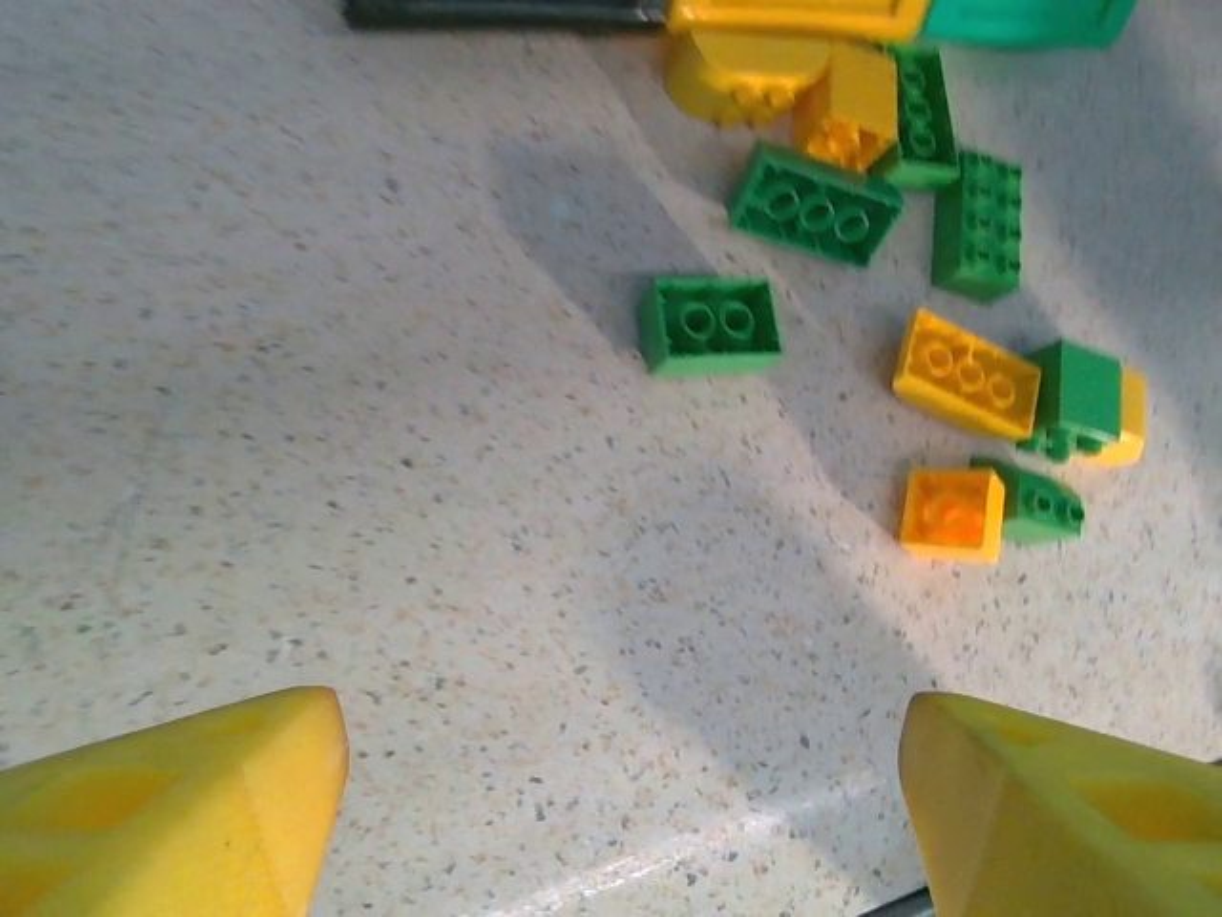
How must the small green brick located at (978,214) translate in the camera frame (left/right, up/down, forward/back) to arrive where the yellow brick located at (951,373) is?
2.0 cm to the left, 7.1 cm down and 1.7 cm back.

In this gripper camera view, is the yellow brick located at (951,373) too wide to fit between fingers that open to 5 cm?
No.

